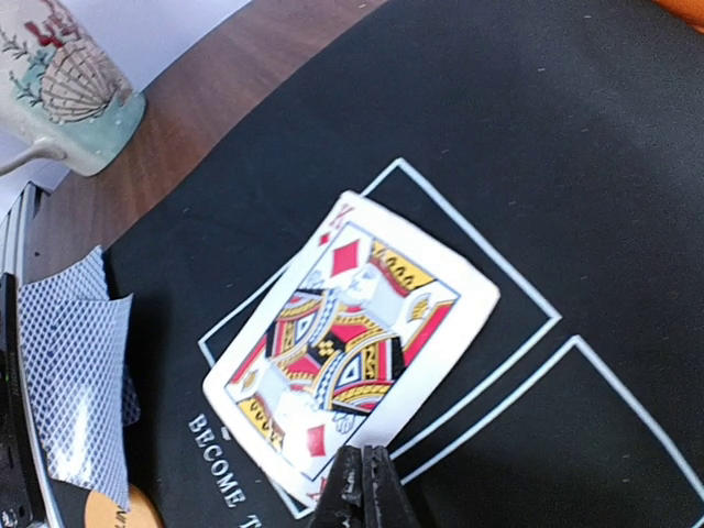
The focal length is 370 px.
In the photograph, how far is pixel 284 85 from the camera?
154mm

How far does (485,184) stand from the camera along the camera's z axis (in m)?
0.109

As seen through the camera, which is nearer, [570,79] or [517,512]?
[517,512]

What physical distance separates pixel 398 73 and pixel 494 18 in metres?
0.052

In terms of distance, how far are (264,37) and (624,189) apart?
0.687 feet

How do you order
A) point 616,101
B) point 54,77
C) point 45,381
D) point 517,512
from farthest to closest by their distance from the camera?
point 54,77
point 45,381
point 616,101
point 517,512

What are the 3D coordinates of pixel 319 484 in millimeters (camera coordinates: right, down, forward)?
(-11, 64, 94)

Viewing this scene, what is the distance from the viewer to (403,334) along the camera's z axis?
0.100m

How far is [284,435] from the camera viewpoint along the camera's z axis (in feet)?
0.333

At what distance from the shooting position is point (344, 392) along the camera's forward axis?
0.328ft

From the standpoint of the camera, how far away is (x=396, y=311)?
10.2 cm

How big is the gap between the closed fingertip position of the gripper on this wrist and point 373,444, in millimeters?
6

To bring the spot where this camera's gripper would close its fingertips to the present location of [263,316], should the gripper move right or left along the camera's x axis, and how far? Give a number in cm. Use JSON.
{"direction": "left", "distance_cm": 3.2}

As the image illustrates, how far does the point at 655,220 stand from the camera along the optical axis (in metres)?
0.087

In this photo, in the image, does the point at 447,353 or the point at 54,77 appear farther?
the point at 54,77

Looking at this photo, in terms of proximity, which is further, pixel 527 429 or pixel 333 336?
pixel 333 336

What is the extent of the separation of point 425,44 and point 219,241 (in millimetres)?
117

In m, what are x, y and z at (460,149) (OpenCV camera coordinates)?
(0.034, -0.037, 0.116)

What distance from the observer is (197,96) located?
19.6 cm

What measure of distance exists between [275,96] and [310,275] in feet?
0.293

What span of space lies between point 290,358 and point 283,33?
0.187 m

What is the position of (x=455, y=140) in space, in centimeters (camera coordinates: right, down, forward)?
(3.3, -4.0, 11.8)

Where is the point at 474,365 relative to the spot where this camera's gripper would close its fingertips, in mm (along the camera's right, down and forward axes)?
(29, -27, 1)

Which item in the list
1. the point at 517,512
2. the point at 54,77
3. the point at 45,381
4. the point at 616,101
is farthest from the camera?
the point at 54,77

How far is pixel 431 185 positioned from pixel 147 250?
12.3 centimetres

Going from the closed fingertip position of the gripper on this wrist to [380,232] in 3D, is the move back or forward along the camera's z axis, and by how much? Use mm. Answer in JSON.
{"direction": "forward", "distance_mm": 20}

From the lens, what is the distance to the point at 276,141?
0.143 m
